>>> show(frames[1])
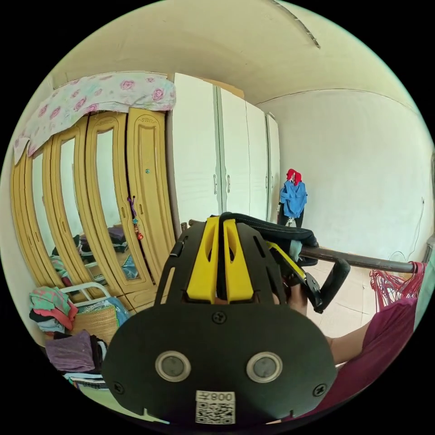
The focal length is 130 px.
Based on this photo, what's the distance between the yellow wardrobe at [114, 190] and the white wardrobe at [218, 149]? 1.55 metres
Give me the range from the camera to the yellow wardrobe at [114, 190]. 1.17 metres
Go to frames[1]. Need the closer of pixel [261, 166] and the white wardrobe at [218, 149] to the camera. the white wardrobe at [218, 149]
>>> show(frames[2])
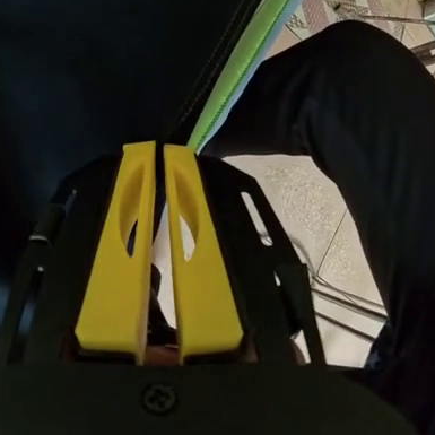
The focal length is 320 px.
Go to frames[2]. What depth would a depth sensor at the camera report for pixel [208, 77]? 0.25 metres
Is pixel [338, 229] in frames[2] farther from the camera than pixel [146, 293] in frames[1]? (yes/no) no
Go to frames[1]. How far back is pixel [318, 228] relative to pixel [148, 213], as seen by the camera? 1.60 metres
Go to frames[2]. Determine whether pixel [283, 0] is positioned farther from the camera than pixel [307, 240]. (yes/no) no
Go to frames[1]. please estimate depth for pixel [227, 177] 2.05 metres
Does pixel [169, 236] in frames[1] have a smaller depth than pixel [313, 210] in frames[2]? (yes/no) no
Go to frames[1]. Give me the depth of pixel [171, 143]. 1.34 metres
